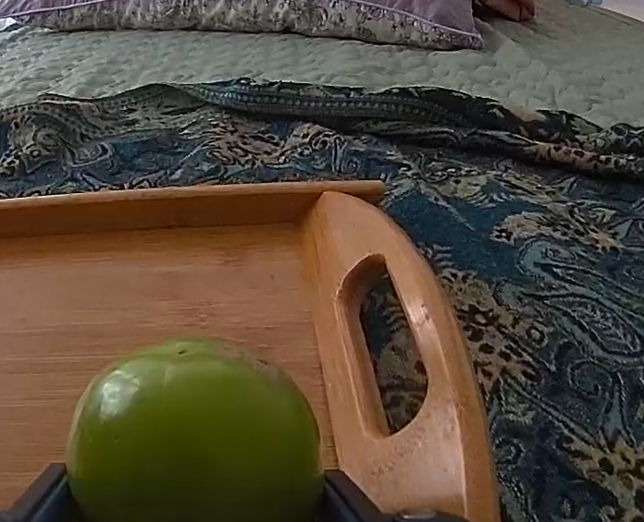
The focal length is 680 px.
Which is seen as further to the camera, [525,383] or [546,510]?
[525,383]

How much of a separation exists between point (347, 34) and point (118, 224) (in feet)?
1.842

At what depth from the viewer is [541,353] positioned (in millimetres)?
243

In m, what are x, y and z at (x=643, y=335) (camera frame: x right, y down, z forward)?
(0.129, 0.027, 0.252)

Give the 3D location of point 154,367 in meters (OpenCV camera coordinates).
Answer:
(-0.030, 0.019, 0.120)

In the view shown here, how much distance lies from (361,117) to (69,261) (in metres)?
0.233

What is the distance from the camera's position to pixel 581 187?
39.4cm

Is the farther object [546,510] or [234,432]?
[546,510]

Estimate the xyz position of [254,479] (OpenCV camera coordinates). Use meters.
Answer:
(-0.011, 0.037, 0.112)

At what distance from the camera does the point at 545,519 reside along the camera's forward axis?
16.9 cm

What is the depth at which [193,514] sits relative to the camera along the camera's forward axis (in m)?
0.109

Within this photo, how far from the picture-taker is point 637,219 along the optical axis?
1.168 feet

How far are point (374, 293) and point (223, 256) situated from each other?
0.066 m

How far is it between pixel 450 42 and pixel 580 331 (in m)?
0.570

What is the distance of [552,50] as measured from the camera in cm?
77.1

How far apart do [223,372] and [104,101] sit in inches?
17.41

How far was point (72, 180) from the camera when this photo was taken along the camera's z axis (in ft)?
1.279

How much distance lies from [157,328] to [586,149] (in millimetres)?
316

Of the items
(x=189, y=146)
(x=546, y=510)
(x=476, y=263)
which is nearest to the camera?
(x=546, y=510)

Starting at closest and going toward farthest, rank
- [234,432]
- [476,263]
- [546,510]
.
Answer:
[234,432] → [546,510] → [476,263]

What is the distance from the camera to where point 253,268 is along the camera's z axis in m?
0.283

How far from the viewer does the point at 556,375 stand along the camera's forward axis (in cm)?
23.2

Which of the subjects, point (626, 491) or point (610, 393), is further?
point (610, 393)
